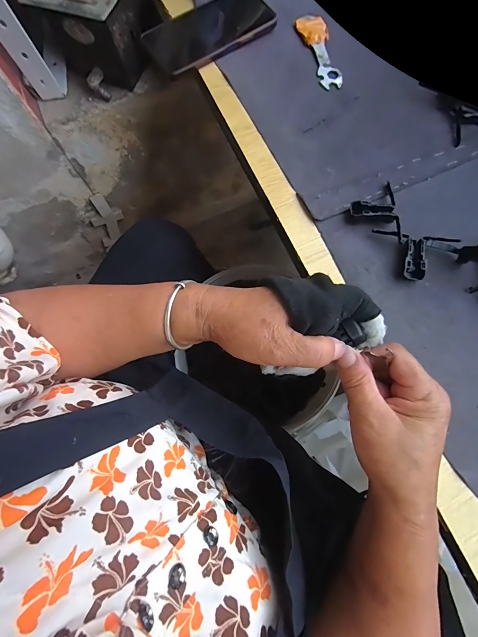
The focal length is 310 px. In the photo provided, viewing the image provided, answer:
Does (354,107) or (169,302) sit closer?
(169,302)

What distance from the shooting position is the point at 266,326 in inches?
8.15

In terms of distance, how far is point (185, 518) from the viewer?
216 mm

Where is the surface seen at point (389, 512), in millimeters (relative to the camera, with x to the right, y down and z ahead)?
(103, 133, 212)

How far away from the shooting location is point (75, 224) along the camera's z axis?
2.290 feet

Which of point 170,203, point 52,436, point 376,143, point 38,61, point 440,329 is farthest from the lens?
point 170,203

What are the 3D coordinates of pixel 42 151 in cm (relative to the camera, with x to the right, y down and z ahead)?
(-33.1, -28.1, 51.8)

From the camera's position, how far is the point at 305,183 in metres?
0.342

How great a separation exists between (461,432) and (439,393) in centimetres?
11.1

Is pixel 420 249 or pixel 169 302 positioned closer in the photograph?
pixel 169 302

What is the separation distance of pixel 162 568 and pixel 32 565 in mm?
85

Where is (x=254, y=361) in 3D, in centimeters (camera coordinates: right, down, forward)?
(1.1, 3.0, 21.6)

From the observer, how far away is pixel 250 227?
3.043ft

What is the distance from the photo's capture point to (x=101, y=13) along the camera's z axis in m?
0.392

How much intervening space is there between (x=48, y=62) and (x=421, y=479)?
75.0 centimetres

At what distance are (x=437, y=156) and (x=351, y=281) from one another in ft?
0.630

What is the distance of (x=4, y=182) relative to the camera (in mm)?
536

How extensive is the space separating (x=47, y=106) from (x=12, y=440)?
22.58 inches

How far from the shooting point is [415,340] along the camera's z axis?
30.1 cm

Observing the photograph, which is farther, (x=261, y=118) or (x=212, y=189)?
(x=212, y=189)

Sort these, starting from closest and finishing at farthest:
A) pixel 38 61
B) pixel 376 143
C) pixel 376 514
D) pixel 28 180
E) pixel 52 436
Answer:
pixel 52 436, pixel 376 514, pixel 376 143, pixel 38 61, pixel 28 180

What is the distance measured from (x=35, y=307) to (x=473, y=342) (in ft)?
1.318

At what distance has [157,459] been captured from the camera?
220mm
